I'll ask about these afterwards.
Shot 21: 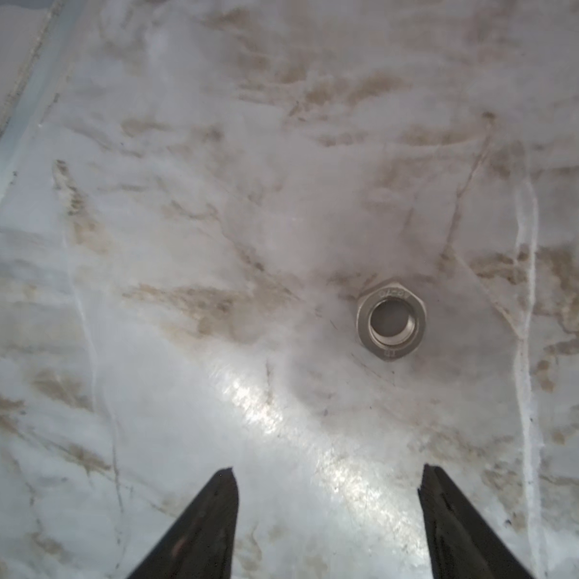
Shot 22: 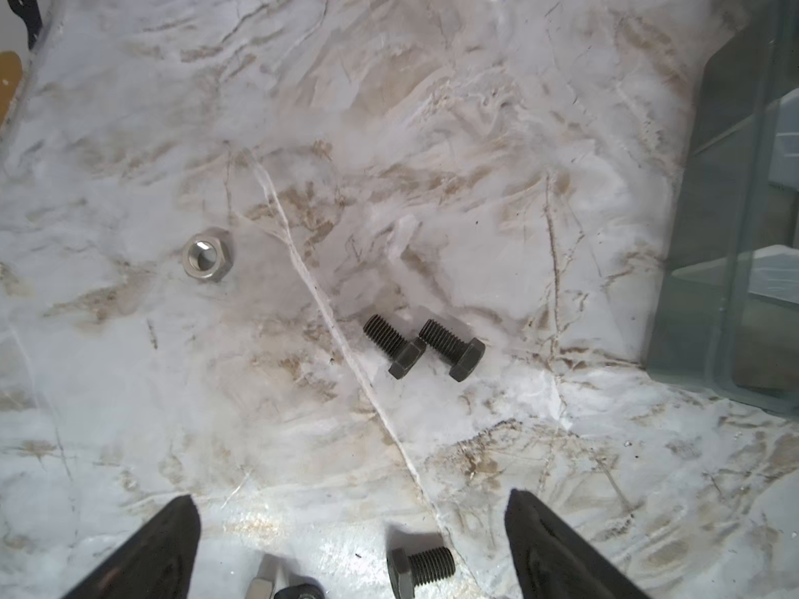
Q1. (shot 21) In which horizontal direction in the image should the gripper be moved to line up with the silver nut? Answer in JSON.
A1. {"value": "right"}

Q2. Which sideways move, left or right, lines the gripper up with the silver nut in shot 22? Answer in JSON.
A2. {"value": "left"}

